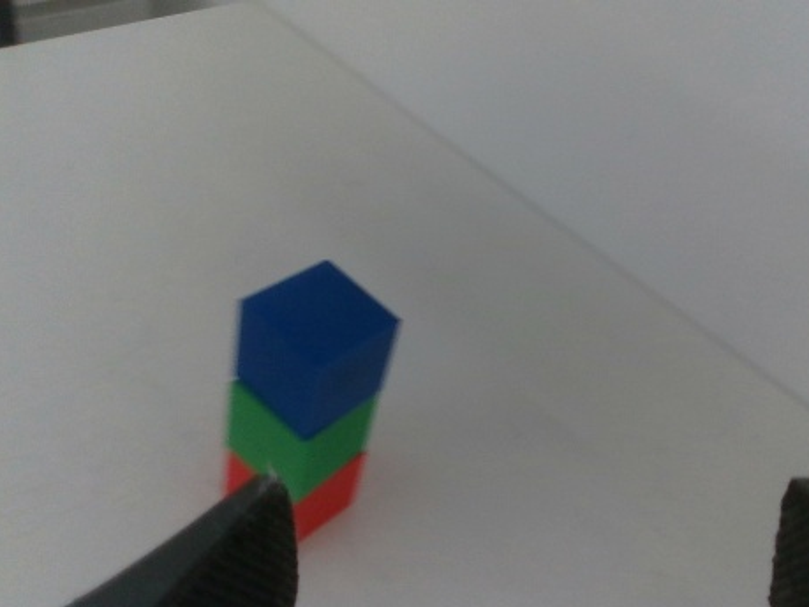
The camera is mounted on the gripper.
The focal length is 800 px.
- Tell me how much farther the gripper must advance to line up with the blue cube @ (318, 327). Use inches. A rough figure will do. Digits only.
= 9
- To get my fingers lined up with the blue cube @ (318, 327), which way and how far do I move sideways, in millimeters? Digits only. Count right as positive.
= -86
